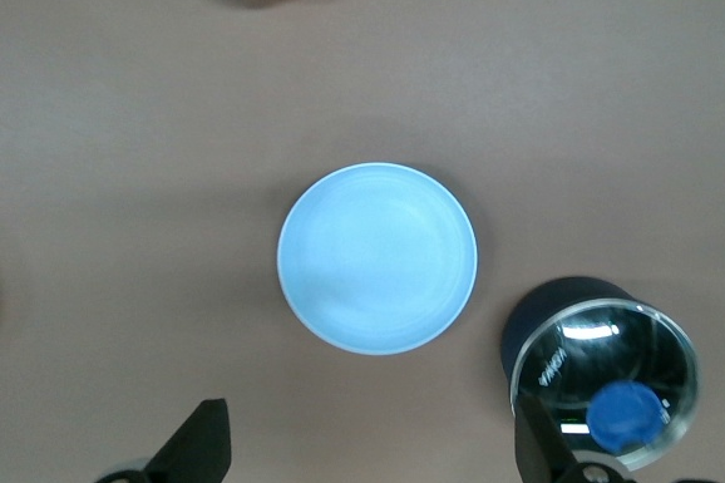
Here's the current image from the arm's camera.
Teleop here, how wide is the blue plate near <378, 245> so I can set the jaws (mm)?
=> About 199 millimeters
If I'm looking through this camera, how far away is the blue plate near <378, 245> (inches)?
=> About 20 inches
